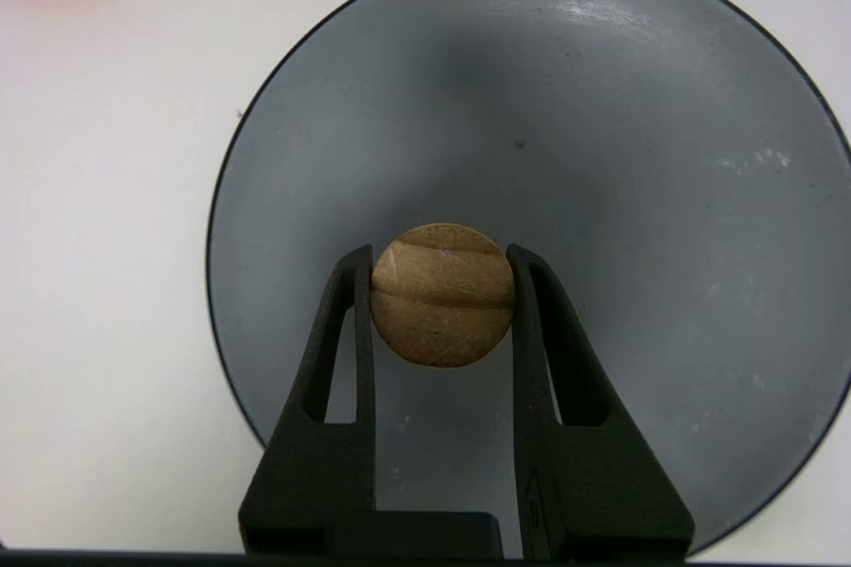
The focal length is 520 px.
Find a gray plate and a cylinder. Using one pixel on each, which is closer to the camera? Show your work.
Gray plate: pixel (709, 276), depth ≈ 19.2 cm
Cylinder: pixel (443, 295), depth ≈ 13.3 cm
Compare the depths: 13.3 < 19.2
Closer to the camera: cylinder
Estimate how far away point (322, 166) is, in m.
0.204
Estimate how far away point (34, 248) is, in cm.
21.6
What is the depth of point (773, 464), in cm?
17.1
